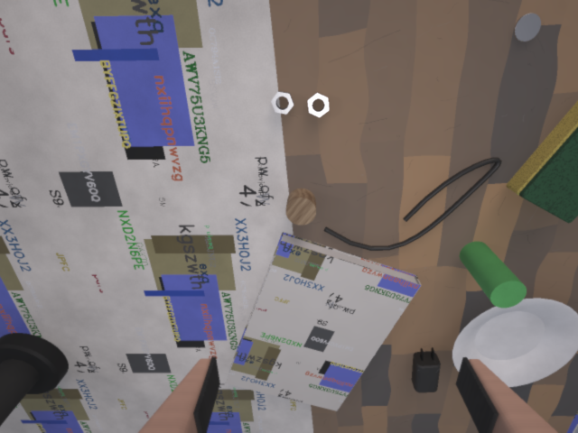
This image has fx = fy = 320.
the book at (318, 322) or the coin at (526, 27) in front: coin
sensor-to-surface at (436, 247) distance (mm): 322
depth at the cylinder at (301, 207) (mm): 287
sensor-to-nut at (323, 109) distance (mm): 262
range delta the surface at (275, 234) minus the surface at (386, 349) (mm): -63
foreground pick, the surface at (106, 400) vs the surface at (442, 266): surface at (442, 266)
